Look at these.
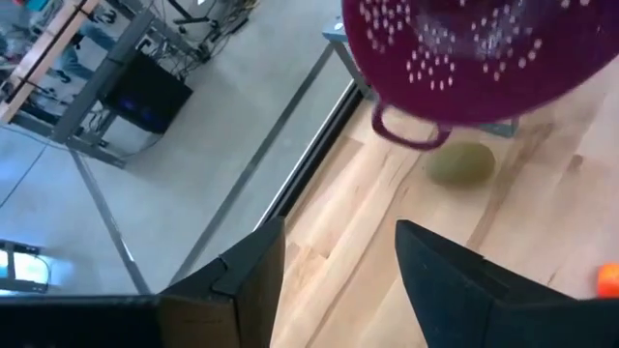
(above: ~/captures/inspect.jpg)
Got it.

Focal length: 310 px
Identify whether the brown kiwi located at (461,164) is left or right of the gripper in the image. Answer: right
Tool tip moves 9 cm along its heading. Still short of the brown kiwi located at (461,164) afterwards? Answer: yes
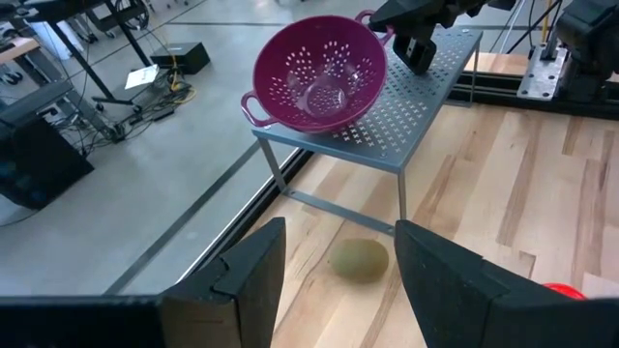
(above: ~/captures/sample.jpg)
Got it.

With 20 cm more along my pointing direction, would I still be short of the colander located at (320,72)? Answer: yes
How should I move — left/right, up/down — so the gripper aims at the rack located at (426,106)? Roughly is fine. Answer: 13 cm to the right, then 1 cm up
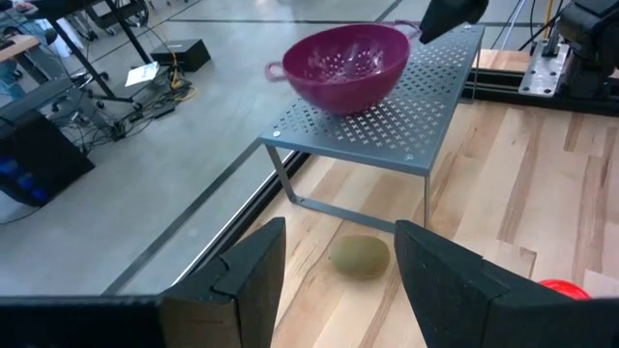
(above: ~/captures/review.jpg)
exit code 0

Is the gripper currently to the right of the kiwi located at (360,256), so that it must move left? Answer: no
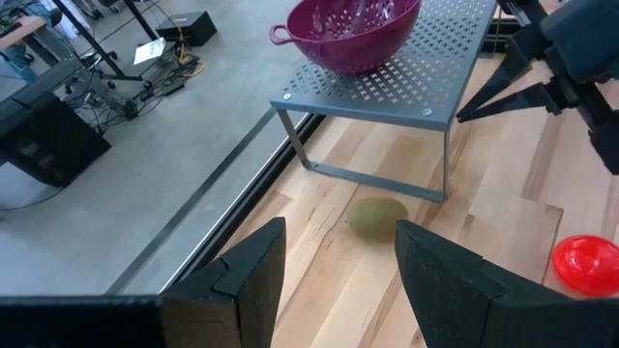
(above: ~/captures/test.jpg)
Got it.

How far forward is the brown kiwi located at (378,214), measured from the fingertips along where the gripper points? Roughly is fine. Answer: 22 cm
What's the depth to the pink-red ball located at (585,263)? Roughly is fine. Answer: 27 cm
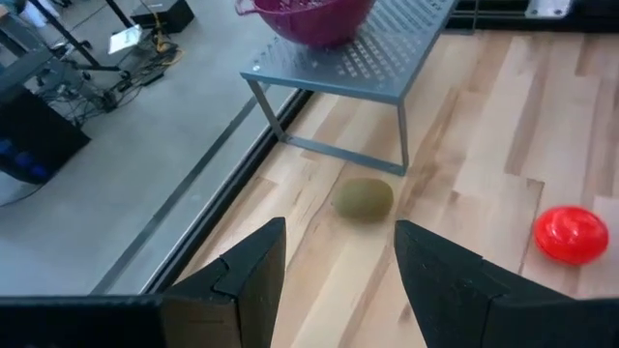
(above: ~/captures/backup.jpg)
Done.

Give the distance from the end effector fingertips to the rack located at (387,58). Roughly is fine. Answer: 28 cm
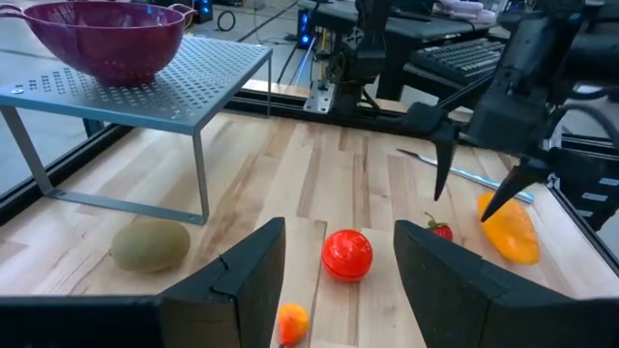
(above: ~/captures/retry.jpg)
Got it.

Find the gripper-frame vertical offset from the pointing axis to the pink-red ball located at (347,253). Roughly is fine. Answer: 13 cm down
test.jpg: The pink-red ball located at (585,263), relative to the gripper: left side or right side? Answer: right
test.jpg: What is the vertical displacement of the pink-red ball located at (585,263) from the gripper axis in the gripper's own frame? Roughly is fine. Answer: 11 cm down
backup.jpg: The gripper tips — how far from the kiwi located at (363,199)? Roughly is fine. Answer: 25 cm
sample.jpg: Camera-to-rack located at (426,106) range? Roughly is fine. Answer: 38 cm
